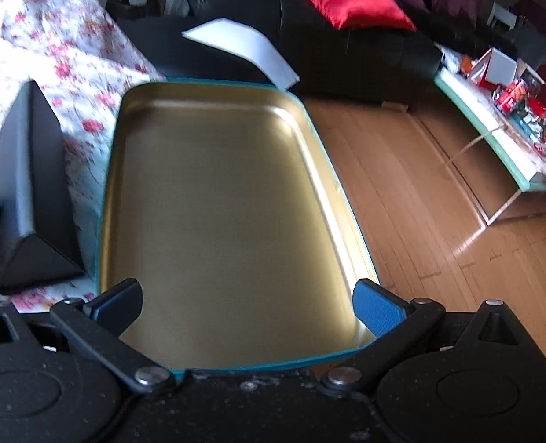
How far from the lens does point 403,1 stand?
152.6 centimetres

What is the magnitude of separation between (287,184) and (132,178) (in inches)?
5.65

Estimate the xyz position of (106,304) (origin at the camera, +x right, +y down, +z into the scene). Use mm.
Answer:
(-53, 28, 93)

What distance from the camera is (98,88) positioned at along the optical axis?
30.9 centimetres

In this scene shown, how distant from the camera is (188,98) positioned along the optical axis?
1.117 feet

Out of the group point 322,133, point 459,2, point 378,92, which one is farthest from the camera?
point 459,2

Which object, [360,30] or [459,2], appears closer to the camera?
[360,30]

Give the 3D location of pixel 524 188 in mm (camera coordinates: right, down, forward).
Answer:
(836, -92, 848)

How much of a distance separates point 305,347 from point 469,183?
1187 millimetres

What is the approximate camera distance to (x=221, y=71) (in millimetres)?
569

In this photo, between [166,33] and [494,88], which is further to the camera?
[494,88]

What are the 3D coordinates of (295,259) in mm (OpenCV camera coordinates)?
(19, 31, 266)

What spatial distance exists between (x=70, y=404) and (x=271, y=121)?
35.9cm

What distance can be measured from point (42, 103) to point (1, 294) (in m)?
0.154

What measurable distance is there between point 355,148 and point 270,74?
47.2cm

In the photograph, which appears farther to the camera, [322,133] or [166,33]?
[322,133]

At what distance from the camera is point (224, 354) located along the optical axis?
0.669 ft

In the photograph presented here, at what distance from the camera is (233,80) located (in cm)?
57.1

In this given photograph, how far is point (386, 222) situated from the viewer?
865 millimetres

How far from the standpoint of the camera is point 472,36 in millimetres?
1811

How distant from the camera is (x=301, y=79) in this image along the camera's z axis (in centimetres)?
100.0

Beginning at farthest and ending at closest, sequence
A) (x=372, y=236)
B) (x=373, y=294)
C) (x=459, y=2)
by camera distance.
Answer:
(x=459, y=2)
(x=372, y=236)
(x=373, y=294)

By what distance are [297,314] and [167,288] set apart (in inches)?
3.78
